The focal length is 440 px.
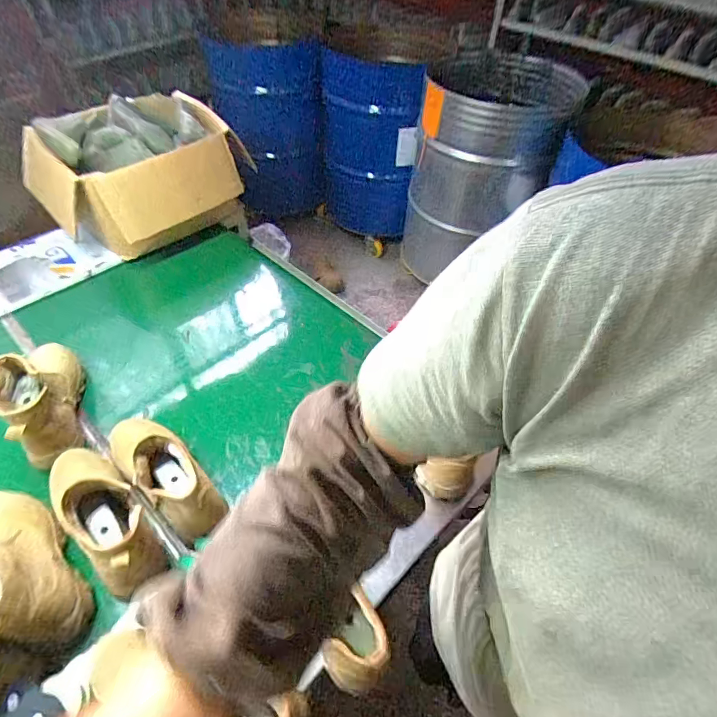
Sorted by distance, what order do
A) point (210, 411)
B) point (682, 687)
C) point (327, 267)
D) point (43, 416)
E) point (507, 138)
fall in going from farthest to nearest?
point (327, 267)
point (507, 138)
point (210, 411)
point (43, 416)
point (682, 687)

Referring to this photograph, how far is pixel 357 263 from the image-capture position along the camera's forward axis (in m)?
2.101

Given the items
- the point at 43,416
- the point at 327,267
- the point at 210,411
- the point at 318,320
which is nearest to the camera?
the point at 43,416

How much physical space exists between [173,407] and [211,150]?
26.01 inches

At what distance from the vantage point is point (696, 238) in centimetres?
16.8

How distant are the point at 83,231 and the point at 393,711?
4.698ft

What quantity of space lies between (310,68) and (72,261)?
3.449ft

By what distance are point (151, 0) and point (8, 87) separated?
0.877 metres

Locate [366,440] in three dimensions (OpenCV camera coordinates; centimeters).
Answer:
(0.7, 6.7, 36.2)

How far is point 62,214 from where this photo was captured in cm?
109.0

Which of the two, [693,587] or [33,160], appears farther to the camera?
[33,160]

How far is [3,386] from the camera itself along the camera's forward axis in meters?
0.737

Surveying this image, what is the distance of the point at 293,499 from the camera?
12.75 inches

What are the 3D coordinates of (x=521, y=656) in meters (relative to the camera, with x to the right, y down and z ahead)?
(0.110, 0.201, 0.299)

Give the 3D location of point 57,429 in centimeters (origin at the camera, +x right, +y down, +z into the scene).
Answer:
(-50.7, 12.0, 74.8)

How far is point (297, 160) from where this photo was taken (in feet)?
6.126

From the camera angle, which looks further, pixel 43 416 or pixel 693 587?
pixel 43 416

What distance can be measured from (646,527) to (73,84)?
7.936ft

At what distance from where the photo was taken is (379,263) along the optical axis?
7.161ft

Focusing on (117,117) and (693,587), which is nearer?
(693,587)

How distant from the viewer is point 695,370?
17.3cm

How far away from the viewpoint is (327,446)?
1.160 ft

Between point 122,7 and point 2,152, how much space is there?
1.016 meters
